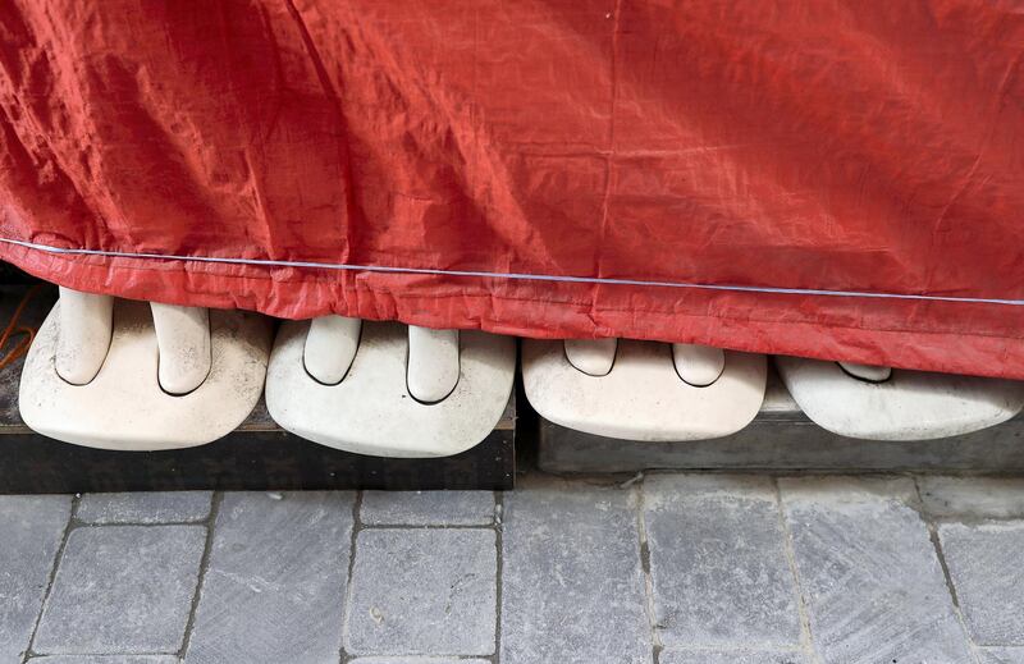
Q: I'm curious how wide the cracked paving stone at <720, 562> is. Use metres.
A: 0.18 m
